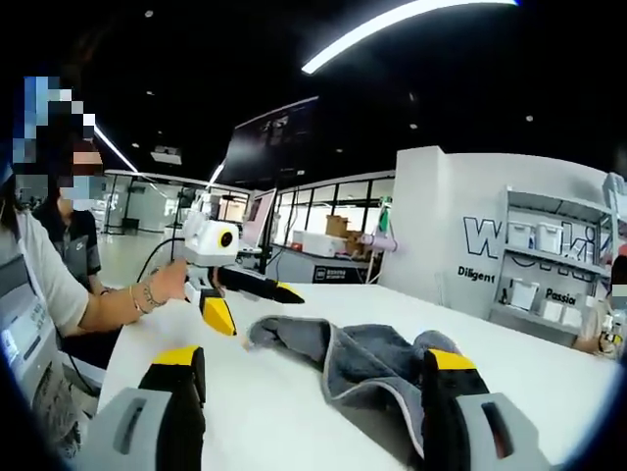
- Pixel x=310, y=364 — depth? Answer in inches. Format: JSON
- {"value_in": 11.8}
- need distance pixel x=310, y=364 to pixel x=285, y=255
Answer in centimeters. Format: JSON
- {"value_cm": 241.7}
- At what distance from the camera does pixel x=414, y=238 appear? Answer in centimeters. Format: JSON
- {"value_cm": 235.8}
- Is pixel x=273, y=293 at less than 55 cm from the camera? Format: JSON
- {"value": true}
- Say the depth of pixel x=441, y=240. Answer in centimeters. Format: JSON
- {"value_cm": 209.3}
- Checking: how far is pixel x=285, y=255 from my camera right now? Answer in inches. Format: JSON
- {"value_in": 105.8}
